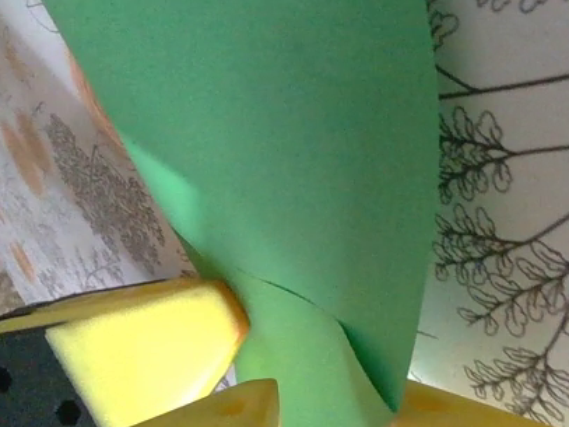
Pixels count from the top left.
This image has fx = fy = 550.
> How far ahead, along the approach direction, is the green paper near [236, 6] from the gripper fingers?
1.7 cm.
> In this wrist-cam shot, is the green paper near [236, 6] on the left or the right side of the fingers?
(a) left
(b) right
a
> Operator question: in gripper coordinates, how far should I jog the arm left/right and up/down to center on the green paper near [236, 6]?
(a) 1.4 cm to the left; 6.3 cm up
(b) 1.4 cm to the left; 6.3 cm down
a
